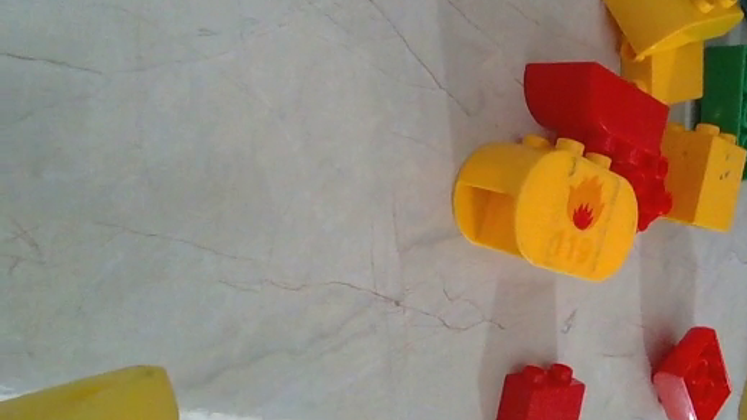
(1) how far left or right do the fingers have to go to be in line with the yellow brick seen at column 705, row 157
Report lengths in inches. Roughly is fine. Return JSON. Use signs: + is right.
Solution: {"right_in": 4}
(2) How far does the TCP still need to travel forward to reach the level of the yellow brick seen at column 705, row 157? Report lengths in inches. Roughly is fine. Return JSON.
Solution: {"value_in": 6}
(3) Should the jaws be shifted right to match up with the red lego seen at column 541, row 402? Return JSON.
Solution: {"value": true}
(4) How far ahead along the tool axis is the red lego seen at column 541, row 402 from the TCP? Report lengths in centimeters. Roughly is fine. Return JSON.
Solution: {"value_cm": 9}
